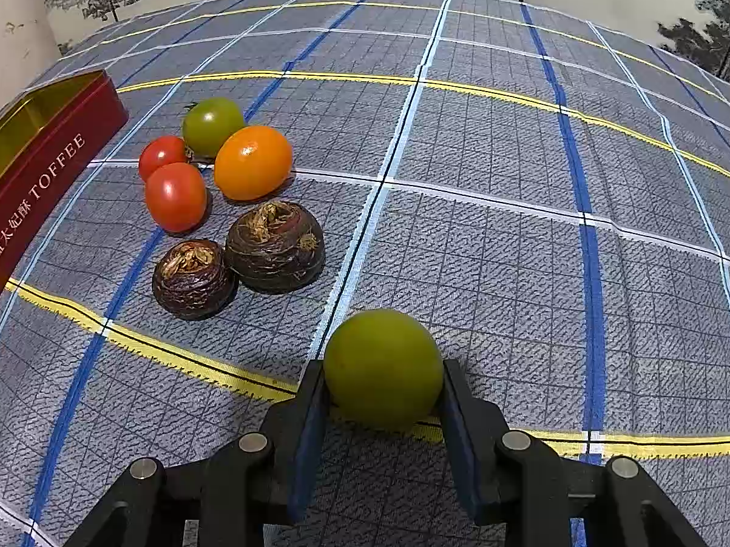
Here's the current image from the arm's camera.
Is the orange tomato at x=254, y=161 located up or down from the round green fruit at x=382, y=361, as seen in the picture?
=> up
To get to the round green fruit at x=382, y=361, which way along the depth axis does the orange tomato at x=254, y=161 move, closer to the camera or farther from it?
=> closer
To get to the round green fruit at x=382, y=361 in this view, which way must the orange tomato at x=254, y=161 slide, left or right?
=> right
